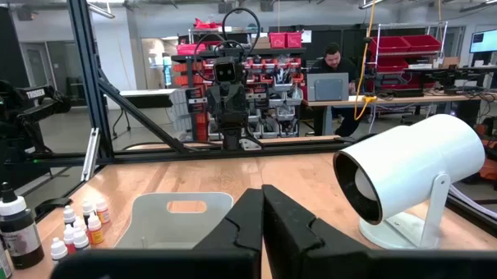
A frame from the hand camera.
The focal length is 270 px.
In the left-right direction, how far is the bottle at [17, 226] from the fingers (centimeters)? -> Left: 29.3 cm
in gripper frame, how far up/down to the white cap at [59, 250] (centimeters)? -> Down: 18.6 cm
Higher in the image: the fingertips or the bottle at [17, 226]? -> The fingertips
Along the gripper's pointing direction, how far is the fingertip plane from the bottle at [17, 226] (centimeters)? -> 19.1 cm
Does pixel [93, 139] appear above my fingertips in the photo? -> Yes
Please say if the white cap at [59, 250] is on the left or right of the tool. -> Left
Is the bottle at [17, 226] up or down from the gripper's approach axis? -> Down
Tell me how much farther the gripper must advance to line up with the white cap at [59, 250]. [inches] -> 7.1 in
